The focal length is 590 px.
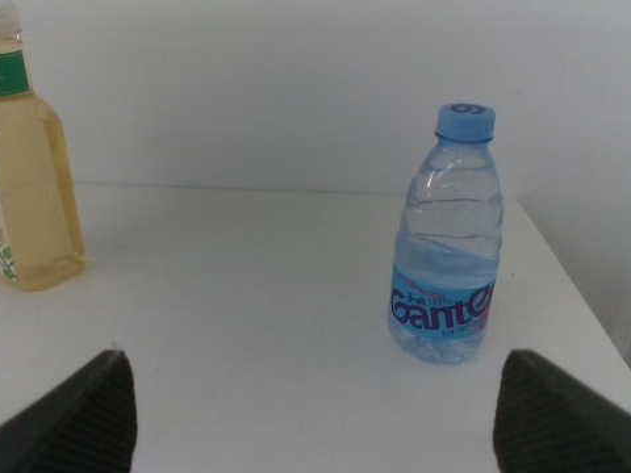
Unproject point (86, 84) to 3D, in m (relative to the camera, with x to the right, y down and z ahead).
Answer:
(-0.230, -0.153, 0.586)

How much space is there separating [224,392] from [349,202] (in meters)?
0.310

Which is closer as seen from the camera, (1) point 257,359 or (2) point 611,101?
(1) point 257,359

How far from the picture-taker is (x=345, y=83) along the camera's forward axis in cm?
58.9

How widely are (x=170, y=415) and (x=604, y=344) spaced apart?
11.75 inches

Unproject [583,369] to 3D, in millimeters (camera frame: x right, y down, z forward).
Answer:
(174, 87, 401)

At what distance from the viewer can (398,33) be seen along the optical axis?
1.861 feet

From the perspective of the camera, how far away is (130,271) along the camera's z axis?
1.569 feet

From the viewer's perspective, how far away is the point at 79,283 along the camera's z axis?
0.457m

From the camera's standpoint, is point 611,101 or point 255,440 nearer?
point 255,440

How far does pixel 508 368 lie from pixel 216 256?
410mm

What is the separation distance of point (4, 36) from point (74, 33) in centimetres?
20.5

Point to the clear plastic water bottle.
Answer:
[443,237]

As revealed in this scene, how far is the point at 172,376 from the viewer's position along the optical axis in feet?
1.205

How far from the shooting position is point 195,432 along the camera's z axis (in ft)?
1.073

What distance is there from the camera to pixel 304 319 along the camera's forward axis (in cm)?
43.2

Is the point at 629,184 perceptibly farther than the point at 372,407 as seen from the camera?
Yes

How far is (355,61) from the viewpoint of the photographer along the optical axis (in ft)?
1.900
